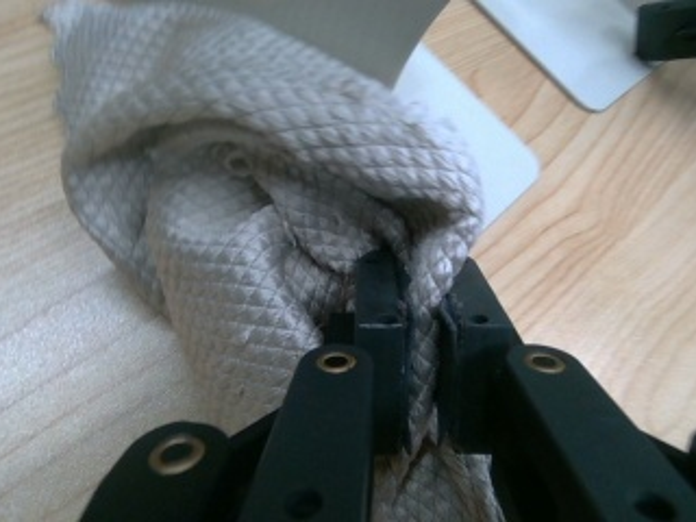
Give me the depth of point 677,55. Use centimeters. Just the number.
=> 20.2
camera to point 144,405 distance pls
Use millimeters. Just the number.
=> 108
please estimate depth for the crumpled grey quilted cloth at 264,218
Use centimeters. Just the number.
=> 9.8
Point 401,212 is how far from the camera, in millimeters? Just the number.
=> 95
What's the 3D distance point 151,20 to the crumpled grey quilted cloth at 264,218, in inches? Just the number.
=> 2.1
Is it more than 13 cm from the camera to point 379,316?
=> no
